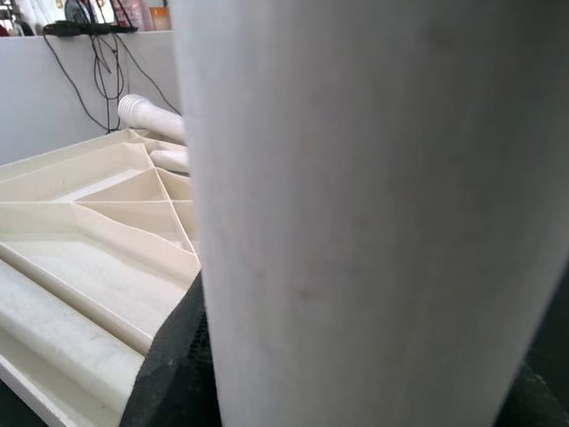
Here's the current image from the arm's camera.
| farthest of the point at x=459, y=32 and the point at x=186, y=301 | point at x=186, y=301 |
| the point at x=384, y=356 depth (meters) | 0.056 |
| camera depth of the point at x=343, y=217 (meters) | 0.047 |
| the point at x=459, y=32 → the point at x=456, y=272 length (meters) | 0.031 |
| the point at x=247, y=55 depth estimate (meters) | 0.042 |
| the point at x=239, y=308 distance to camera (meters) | 0.057 |
